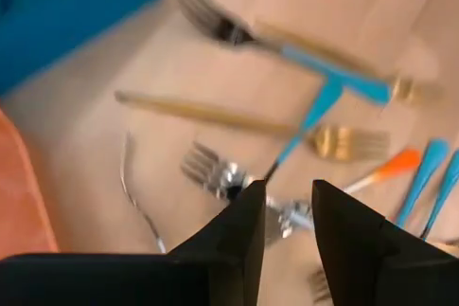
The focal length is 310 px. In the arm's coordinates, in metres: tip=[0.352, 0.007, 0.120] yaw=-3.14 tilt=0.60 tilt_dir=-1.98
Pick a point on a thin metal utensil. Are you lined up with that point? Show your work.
Thin metal utensil: pixel (129, 141)
Where the gripper would land if lowered straight down: (227, 195)
Error right in the picture ≈ -0.073 m
Error up in the picture ≈ 0.039 m
Picture right, in the arm's axes = (cos(yaw), sin(yaw)) = (cos(-3.14), sin(-3.14)) = (-1.000, -0.002)
Picture up, in the arm's axes = (-sin(yaw), cos(yaw)) = (0.002, -1.000)
Move = error right × picture right + error up × picture up = -0.073 × (-1.000, -0.002) + 0.039 × (0.002, -1.000) = (0.073, -0.039) m
New position = tip + move = (0.352, 0.007) + (0.073, -0.039) = (0.425, -0.032) m
Length of the move = √(0.073² + (-0.039)²) = 0.083 m
Lined up (within 0.02 m)? 0.083 ≥ 0.02, so no
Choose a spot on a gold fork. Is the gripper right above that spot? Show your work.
Gold fork: pixel (339, 143)
Where the gripper would land if lowered straight down: (227, 195)
Error right in the picture ≈ 0.095 m
Error up in the picture ≈ 0.044 m
Picture right, in the arm's axes = (cos(yaw), sin(yaw)) = (cos(-3.14), sin(-3.14)) = (-1.000, -0.002)
Picture up, in the arm's axes = (-sin(yaw), cos(yaw)) = (0.002, -1.000)
Move = error right × picture right + error up × picture up = 0.095 × (-1.000, -0.002) + 0.044 × (0.002, -1.000) = (-0.095, -0.044) m
New position = tip + move = (0.352, 0.007) + (-0.095, -0.044) = (0.257, -0.037) m
Length of the move = √((-0.095)² + (-0.044)²) = 0.105 m
Lined up (within 0.02 m)? 0.105 ≥ 0.02, so no
